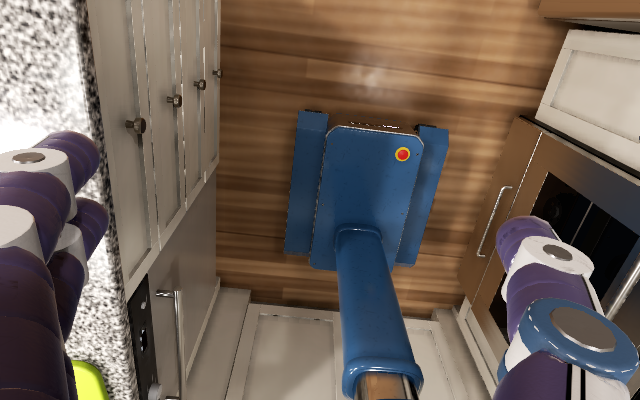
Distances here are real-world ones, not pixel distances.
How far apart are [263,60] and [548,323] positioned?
1.40 meters

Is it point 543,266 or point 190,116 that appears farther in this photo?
point 190,116

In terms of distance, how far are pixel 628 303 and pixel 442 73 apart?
0.90 metres

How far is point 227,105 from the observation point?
1.43 meters

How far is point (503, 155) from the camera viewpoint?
1435 mm

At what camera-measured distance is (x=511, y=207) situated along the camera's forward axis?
1345 millimetres

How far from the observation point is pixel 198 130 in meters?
1.12

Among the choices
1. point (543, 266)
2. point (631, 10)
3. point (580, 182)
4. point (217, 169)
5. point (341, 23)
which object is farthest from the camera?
point (217, 169)

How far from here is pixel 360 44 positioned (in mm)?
1329

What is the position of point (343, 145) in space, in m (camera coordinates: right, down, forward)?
(0.076, -0.175, 1.218)

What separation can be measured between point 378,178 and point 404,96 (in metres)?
0.36

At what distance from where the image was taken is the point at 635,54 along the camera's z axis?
0.95 metres

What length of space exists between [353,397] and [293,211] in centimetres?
72.9

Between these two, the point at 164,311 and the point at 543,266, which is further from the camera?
the point at 164,311

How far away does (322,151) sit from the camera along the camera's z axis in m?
1.30

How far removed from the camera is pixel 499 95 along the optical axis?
1408 mm

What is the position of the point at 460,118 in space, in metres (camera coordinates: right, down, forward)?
(0.537, -0.311, 1.447)

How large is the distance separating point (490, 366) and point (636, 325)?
74.6cm

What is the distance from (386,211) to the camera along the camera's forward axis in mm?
1323

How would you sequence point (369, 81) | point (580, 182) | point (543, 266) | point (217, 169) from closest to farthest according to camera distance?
1. point (543, 266)
2. point (580, 182)
3. point (369, 81)
4. point (217, 169)

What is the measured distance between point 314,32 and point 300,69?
133mm

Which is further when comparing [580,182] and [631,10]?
[580,182]

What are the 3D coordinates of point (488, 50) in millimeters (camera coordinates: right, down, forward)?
(595, -528, 1338)
